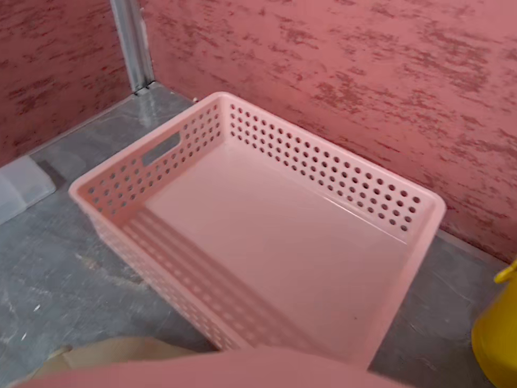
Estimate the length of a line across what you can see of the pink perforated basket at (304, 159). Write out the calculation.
Physical size ≈ 34.5 cm
Edges: (103, 162), (399, 305)
Size in the image = √((399 − 103)² + (305 − 162)²) = 329 px
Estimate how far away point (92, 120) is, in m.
0.656
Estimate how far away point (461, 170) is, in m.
0.428
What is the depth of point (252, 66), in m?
0.557
